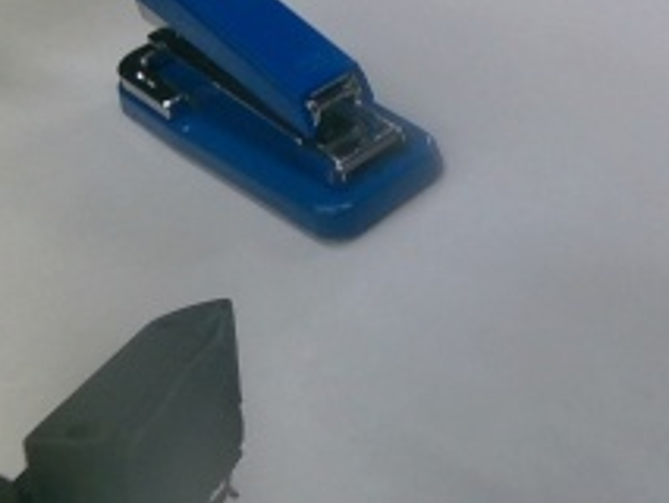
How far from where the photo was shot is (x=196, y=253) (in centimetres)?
21.0

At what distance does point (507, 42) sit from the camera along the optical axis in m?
0.26

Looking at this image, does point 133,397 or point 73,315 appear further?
point 73,315

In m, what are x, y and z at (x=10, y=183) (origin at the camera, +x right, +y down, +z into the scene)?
(-0.110, -0.023, 0.254)

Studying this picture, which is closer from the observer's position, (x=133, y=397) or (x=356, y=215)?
(x=133, y=397)

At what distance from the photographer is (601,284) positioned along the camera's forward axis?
171mm

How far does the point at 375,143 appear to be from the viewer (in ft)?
0.66

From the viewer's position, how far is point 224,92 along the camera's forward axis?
235 mm

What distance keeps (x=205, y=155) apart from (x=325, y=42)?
0.187ft

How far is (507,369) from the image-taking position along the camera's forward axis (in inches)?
6.23

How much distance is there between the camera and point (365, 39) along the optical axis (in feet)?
0.93

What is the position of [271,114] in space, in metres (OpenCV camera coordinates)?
(-0.018, -0.041, 0.214)

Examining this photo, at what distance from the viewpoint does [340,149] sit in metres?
0.20

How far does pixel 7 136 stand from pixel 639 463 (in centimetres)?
25.0

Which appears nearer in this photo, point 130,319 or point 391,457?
point 391,457

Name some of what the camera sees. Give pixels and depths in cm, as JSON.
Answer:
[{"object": "stapler", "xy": [268, 73], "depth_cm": 20.1}]

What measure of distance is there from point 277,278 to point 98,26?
198mm

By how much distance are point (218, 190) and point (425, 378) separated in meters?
0.10
